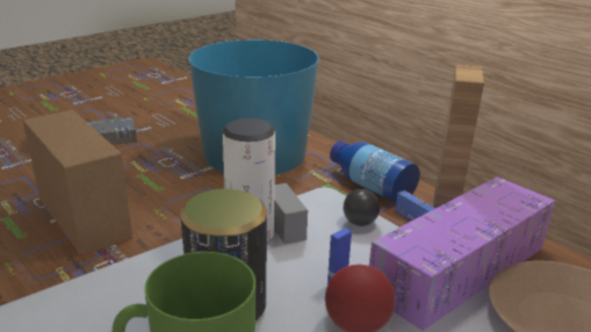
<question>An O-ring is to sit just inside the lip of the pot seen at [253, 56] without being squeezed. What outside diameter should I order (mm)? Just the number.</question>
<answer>170</answer>
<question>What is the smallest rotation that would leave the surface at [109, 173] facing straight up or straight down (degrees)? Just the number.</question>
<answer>90</answer>
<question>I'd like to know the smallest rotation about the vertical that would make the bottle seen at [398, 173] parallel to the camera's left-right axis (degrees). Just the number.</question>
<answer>48</answer>
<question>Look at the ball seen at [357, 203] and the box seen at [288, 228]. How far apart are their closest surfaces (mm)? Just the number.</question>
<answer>51</answer>
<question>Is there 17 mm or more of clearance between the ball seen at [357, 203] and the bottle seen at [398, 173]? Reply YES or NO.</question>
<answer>YES</answer>
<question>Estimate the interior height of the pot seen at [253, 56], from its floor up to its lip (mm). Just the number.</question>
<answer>138</answer>
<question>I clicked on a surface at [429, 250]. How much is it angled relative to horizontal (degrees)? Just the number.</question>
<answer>0</answer>
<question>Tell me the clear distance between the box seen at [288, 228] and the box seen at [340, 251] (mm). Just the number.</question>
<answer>73</answer>
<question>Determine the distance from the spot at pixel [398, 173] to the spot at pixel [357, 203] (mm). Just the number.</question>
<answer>79</answer>
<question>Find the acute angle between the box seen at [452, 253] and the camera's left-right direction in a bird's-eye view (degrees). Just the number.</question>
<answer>42</answer>
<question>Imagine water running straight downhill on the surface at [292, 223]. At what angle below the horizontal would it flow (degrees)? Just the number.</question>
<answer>90</answer>
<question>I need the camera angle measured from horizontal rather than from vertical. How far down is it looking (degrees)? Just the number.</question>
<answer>27</answer>
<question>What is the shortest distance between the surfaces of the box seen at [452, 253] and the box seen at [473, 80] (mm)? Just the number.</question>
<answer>17</answer>
